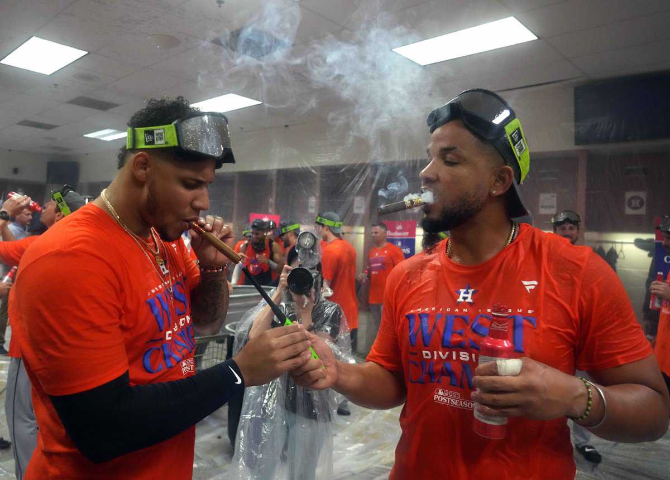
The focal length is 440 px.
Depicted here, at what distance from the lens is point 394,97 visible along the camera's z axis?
496 centimetres

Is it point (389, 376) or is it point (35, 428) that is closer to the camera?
point (389, 376)

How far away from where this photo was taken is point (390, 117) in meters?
5.37

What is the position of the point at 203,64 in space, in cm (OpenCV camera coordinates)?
(-158, -211, 535)

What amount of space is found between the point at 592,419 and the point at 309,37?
168 inches

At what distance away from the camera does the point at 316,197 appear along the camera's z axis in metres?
6.58

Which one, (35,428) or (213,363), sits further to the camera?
(213,363)

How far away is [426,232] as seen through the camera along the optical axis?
5.15 feet

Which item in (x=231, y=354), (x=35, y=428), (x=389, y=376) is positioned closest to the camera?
(x=389, y=376)

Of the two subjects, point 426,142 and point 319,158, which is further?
point 319,158

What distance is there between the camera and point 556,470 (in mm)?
1080

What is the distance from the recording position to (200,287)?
168 cm

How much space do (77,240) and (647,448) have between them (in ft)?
14.4

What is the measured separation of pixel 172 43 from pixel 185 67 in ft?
2.17

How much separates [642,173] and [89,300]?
17.5ft

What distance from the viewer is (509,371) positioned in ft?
3.02

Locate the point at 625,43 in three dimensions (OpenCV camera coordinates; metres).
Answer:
(2.67, -1.81, 4.09)

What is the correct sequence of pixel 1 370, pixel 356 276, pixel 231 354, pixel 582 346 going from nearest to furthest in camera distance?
pixel 582 346 → pixel 231 354 → pixel 1 370 → pixel 356 276

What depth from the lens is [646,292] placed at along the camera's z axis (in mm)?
4656

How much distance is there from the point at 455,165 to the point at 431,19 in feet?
10.2

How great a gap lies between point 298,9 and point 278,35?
0.66 meters

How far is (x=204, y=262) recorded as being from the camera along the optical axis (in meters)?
1.65

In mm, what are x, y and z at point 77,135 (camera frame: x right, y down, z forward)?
(-5697, -2313, 9836)
